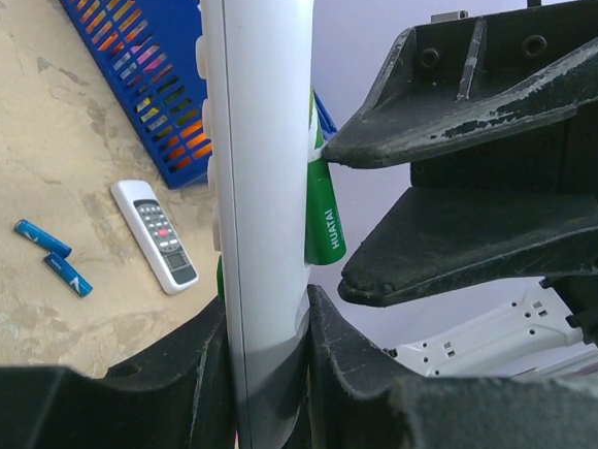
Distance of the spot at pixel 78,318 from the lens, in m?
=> 0.313 m
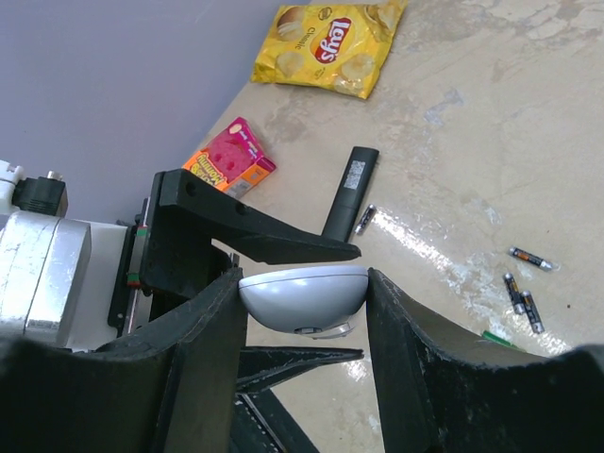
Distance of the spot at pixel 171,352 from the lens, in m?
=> 0.071 m
